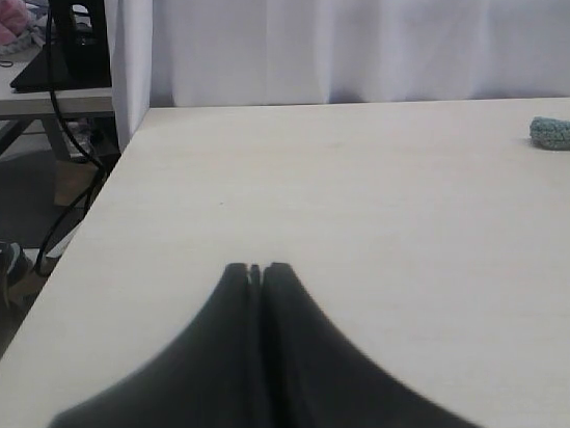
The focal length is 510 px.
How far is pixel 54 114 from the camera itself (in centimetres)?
73.5

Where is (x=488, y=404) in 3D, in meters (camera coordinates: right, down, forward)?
(0.119, 0.112, 0.315)

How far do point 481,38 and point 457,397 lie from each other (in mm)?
470

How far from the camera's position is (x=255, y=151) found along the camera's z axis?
577 millimetres

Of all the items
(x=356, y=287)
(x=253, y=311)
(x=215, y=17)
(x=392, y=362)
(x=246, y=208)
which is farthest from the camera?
(x=215, y=17)

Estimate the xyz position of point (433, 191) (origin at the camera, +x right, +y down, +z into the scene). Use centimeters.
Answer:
(14.3, -2.2, 50.0)

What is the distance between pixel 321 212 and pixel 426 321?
0.148 m

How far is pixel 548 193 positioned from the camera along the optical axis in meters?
0.490

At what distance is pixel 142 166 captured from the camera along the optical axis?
0.557m

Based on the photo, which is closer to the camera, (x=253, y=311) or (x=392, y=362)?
(x=253, y=311)

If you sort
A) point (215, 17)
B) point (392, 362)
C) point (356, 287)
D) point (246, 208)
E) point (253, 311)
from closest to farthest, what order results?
point (253, 311) < point (392, 362) < point (356, 287) < point (246, 208) < point (215, 17)

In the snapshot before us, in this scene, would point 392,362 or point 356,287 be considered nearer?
point 392,362

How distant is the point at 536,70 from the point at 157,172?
487 mm

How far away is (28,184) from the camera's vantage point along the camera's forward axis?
1815 mm

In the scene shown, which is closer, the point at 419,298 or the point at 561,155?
the point at 419,298

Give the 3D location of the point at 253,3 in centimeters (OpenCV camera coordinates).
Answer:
(-3.7, -24.7, 59.0)

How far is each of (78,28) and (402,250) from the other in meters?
0.583

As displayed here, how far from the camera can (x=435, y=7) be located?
0.605 metres

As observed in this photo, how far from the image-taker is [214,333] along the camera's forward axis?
8.3cm

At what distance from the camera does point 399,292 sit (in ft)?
1.284

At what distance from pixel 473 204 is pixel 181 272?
272 millimetres

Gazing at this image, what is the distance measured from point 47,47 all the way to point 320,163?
19.78 inches

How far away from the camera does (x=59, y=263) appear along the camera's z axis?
0.430m
